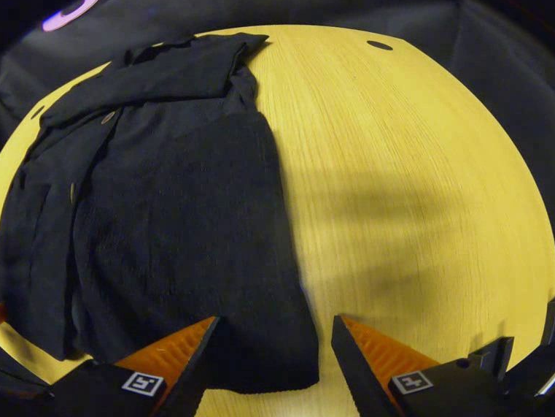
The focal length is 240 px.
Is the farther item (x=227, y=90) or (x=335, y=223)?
(x=227, y=90)

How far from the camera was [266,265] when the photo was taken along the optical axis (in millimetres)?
156

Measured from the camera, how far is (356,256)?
167 mm

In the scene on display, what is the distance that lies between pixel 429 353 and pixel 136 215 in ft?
0.895

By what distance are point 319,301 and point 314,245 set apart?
4.6 centimetres

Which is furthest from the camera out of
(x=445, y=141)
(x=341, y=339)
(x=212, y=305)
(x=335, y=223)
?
(x=445, y=141)

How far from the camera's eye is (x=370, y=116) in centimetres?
23.8

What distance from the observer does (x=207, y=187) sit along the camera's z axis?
181 millimetres

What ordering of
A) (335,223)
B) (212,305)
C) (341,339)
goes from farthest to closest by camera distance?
1. (335,223)
2. (212,305)
3. (341,339)

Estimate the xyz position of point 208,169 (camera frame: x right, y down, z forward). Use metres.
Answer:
(-0.055, -0.037, 0.188)

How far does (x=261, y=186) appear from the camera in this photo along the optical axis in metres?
0.182

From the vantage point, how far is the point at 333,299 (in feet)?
0.506

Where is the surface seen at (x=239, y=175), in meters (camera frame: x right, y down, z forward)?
(-0.029, -0.030, 0.186)

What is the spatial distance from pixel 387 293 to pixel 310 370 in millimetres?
84

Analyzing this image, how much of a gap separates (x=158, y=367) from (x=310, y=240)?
0.137 metres

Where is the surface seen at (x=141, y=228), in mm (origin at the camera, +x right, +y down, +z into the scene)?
(-106, 14, 166)

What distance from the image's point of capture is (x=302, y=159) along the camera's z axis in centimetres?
21.0

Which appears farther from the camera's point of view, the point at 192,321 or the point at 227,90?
the point at 227,90

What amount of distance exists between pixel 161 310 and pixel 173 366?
0.075 meters

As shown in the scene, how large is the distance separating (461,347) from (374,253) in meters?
0.134

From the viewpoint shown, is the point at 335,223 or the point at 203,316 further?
the point at 335,223

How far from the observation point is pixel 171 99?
0.795 ft

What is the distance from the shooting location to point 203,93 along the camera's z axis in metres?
0.240
